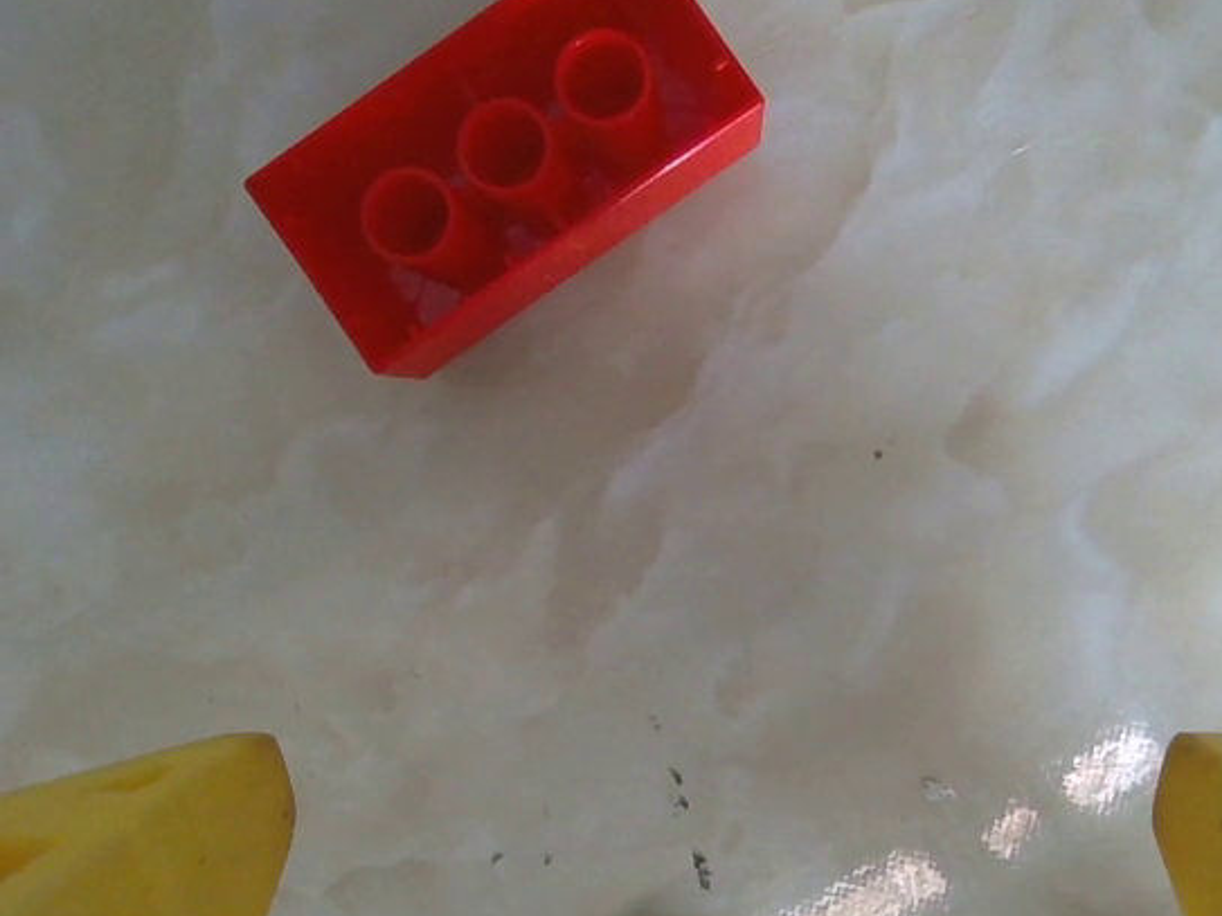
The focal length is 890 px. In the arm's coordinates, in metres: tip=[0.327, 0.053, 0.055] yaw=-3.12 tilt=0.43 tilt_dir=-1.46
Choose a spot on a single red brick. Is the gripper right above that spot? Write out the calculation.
Single red brick: pixel (507, 145)
Going straight down, the gripper lands at: (736, 659)
Error right in the image ≈ -0.030 m
Error up in the image ≈ 0.076 m
Image right, in the arm's axes = (cos(yaw), sin(yaw)) = (cos(-3.12), sin(-3.12)) = (-1.000, -0.022)
Image up, in the arm's axes = (-sin(yaw), cos(yaw)) = (0.022, -1.000)
Move = error right × image right + error up × image up = -0.030 × (-1.000, -0.022) + 0.076 × (0.022, -1.000) = (0.032, -0.075) m
New position = tip + move = (0.327, 0.053) + (0.032, -0.075) = (0.359, -0.022) m
Length of the move = √(0.032² + (-0.075)²) = 0.082 m
Lined up (within 0.02 m)? 0.082 ≥ 0.02, so no
